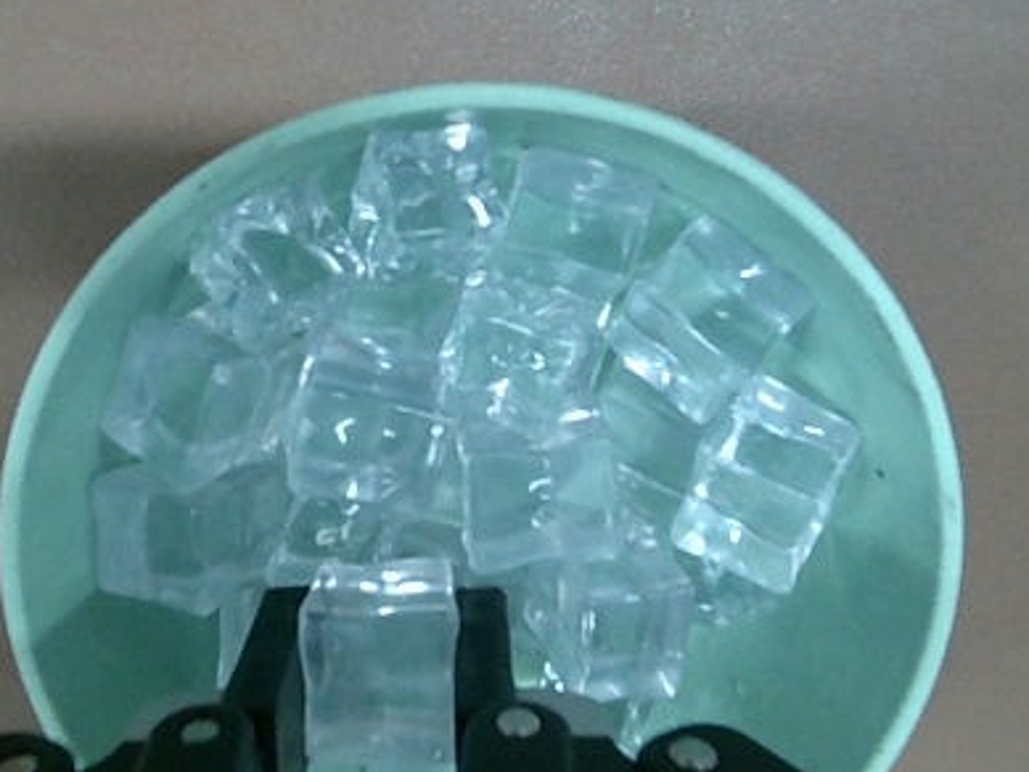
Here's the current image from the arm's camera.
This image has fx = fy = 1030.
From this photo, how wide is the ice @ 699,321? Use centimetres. 2.6
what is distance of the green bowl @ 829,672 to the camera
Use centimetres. 15.7
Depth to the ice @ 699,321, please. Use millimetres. 158
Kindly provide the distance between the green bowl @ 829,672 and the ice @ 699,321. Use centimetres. 5.8
